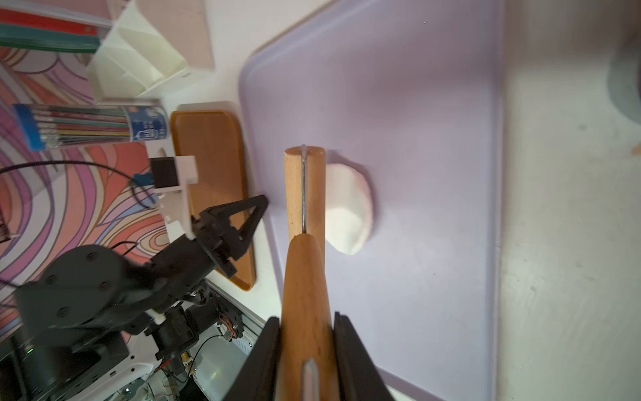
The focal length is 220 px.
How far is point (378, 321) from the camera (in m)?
0.268
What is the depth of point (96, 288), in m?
0.180
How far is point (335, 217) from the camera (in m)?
0.270
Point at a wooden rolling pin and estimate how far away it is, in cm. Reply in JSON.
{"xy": [305, 318], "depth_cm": 7.8}
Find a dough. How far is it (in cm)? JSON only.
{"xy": [348, 195], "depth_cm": 25.2}
